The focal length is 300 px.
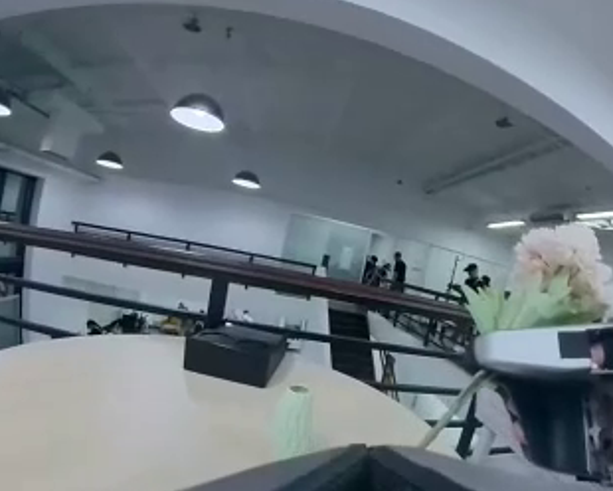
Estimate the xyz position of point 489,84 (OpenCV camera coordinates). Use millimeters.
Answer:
(902, -899, 1340)

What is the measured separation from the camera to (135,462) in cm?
34.1

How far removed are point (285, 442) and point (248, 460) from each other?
0.07 m

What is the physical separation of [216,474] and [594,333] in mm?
471

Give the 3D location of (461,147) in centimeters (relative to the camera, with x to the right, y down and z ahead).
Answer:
(233.3, -162.4, 425.9)

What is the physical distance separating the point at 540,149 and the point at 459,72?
3.19 meters

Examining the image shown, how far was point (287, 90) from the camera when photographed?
416.8 centimetres

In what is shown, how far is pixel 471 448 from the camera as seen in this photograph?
3.654ft

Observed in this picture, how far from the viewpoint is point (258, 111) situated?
480.0cm

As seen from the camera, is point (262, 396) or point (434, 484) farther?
point (262, 396)

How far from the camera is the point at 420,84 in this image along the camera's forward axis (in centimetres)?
336.6

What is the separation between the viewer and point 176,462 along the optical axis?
1.178 feet

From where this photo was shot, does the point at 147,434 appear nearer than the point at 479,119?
Yes

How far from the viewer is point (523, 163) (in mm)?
3830

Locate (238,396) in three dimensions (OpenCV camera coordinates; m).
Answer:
(-0.157, 0.315, 0.591)

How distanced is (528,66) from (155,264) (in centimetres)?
199.3

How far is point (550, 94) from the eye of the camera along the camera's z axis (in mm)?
1255

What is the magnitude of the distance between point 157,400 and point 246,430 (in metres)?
0.19

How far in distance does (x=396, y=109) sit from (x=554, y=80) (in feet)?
9.38

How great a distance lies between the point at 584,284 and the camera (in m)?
0.18

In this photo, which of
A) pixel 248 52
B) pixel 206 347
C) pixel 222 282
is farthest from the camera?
pixel 248 52

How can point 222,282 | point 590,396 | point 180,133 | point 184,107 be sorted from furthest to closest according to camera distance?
point 180,133 → point 184,107 → point 222,282 → point 590,396

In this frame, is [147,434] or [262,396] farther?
[262,396]
